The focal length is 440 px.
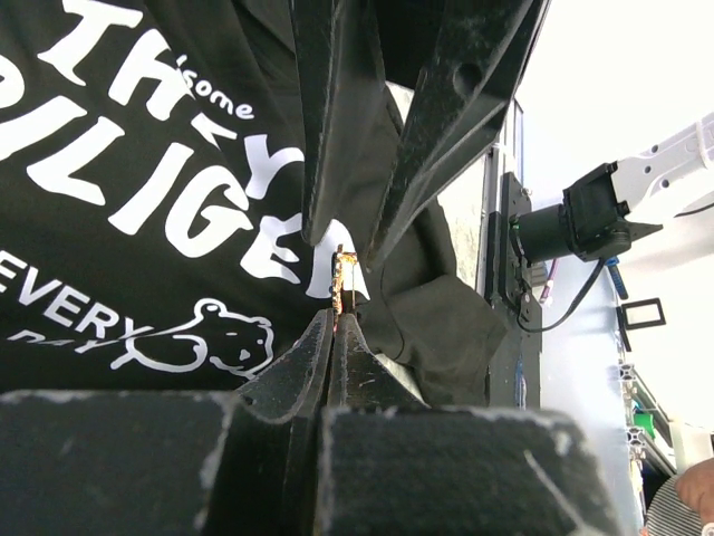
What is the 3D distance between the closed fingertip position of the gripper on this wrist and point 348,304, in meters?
0.009

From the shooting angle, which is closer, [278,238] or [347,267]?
[347,267]

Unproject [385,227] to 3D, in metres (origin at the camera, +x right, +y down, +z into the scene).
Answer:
(0.011, -0.015, 0.155)

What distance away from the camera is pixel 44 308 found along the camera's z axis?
155 millimetres

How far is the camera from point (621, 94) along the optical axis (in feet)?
2.17

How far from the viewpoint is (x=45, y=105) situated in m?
0.18

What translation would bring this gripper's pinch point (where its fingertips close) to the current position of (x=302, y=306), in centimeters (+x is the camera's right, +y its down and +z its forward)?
(-1.7, -0.2, 3.8)

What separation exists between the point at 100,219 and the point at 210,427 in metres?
0.18

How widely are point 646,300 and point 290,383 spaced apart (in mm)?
1008

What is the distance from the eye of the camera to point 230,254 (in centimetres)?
18.7

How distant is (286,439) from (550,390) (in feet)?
1.83

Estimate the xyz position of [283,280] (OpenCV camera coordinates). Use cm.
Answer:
(-3.1, 0.4, 18.8)

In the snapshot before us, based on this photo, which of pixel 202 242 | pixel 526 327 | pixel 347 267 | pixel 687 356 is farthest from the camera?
pixel 687 356

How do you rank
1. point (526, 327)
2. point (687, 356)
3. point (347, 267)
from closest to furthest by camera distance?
point (347, 267) → point (526, 327) → point (687, 356)

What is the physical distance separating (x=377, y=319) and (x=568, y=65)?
57.9 cm

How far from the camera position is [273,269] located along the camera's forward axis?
18.9 centimetres

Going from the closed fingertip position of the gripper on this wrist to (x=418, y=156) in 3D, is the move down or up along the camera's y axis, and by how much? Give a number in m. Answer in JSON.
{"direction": "up", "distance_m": 0.054}

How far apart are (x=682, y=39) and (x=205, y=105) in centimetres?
66.3

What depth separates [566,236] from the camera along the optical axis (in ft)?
1.60

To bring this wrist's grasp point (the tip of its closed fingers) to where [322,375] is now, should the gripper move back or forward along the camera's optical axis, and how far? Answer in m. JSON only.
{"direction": "back", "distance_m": 0.058}

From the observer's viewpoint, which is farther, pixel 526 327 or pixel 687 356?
pixel 687 356

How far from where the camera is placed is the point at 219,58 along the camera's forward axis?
0.24 meters

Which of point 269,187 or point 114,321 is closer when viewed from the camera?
point 114,321

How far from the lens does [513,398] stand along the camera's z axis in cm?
45.0

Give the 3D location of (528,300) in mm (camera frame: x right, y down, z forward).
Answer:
(201, 35, 507)

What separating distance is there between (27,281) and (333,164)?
0.12 m

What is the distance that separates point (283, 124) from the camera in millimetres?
262
